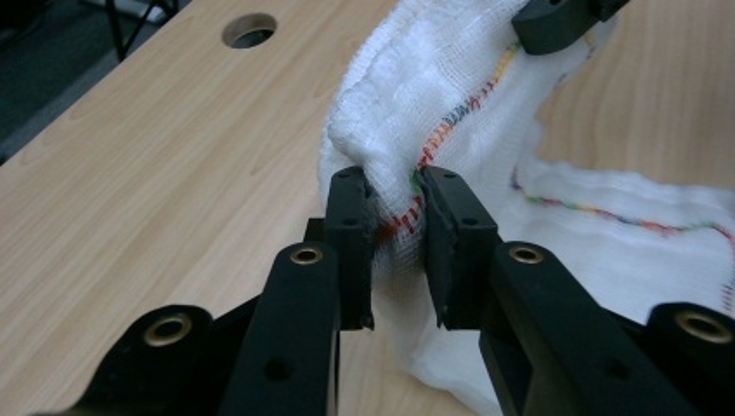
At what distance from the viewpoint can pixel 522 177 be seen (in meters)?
0.220

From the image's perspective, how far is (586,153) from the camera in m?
0.227

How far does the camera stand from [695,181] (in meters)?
0.211

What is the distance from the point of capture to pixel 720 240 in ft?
0.630

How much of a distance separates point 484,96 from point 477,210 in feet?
0.168

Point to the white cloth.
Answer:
(486,111)

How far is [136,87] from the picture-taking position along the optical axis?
30.3 cm

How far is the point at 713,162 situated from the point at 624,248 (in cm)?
8.4

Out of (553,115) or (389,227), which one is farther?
(553,115)

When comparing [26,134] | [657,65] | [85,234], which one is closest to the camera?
[85,234]

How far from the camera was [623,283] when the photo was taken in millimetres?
186

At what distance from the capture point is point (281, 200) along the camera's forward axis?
9.17 inches

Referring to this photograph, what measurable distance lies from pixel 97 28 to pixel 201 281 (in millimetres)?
1782

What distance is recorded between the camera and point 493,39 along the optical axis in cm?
11.8

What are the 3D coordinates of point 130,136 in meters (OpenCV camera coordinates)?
(-0.174, -0.053, 0.275)

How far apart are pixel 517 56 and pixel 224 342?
11.5cm

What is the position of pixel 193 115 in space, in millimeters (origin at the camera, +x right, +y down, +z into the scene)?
(-130, -69, 279)

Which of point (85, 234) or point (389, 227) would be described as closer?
point (389, 227)
